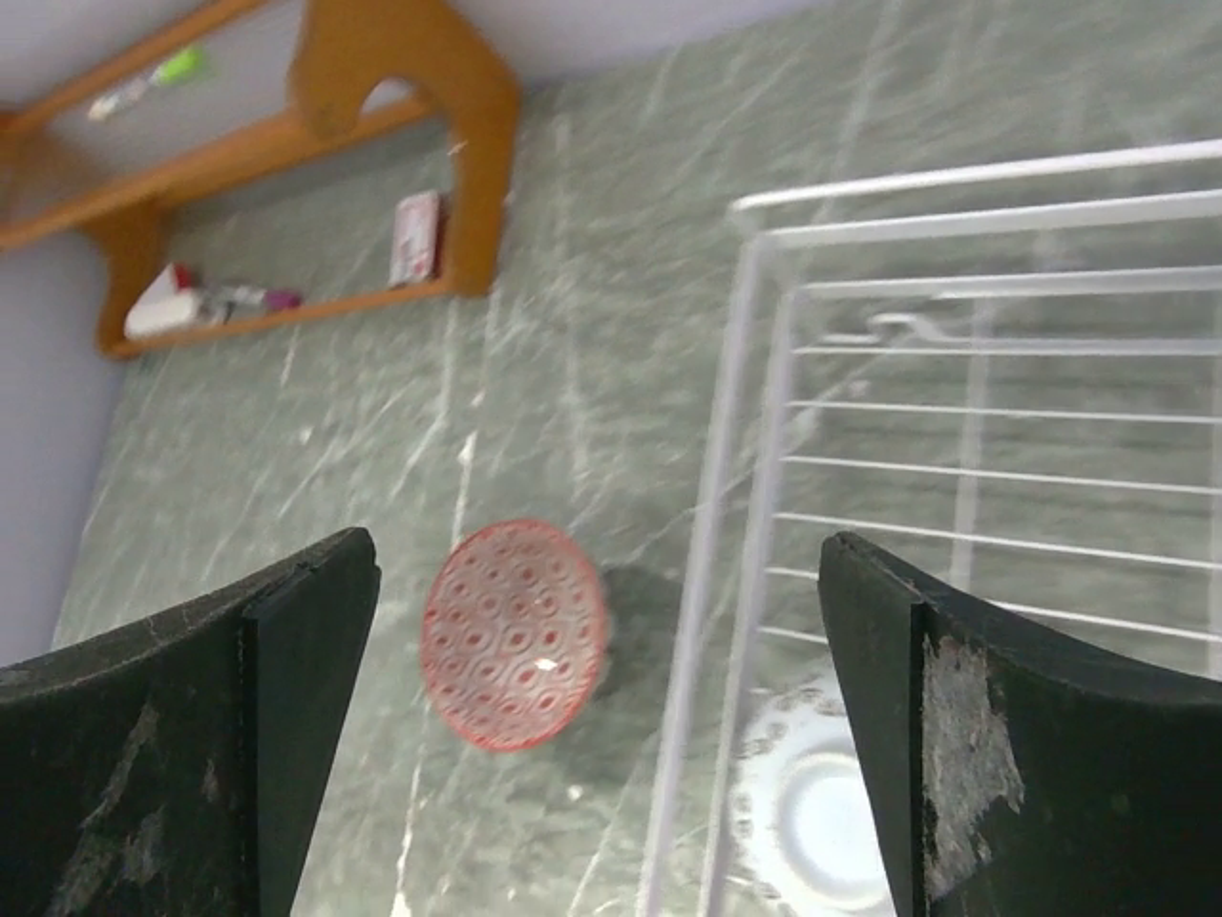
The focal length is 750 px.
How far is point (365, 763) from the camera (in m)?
0.489
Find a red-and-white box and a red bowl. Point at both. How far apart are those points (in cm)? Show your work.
Red-and-white box: at (417, 214), depth ≈ 56.1 cm
Red bowl: at (516, 612), depth ≈ 40.4 cm
Gap in the image plane ≈ 28.1 cm
Depth gap = 56.1 - 40.4 = 15.7 cm
Straight-line distance = √(gap in the image plane² + depth gap²) = √(28.1² + 15.7²) = 32.2 cm
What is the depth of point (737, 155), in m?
0.462
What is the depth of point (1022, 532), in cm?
33.3
